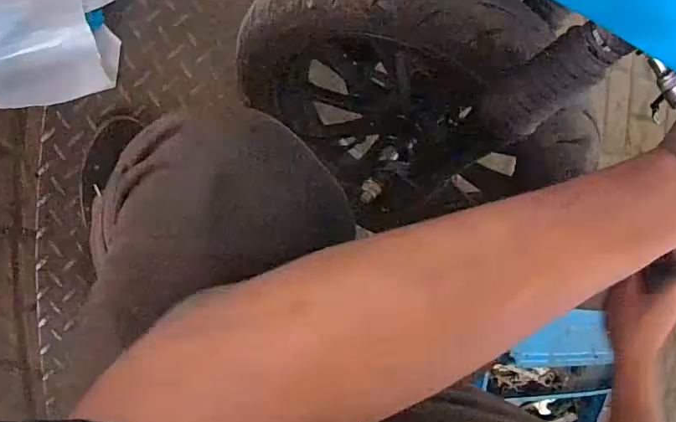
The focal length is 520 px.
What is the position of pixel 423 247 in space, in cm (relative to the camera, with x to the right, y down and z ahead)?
(3.3, 1.5, 19.9)

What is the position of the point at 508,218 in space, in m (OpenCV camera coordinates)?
(0.072, 0.004, 0.211)

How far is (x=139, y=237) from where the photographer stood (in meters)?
0.24

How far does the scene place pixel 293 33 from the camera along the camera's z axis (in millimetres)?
483

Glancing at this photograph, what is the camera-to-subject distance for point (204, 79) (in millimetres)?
673

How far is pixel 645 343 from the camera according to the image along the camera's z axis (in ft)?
1.26

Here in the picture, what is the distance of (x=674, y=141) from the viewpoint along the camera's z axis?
0.821 feet

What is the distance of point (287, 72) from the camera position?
55.0 centimetres

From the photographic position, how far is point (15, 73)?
46.7cm

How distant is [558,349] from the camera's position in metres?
0.85

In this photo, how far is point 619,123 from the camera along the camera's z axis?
50.8 cm
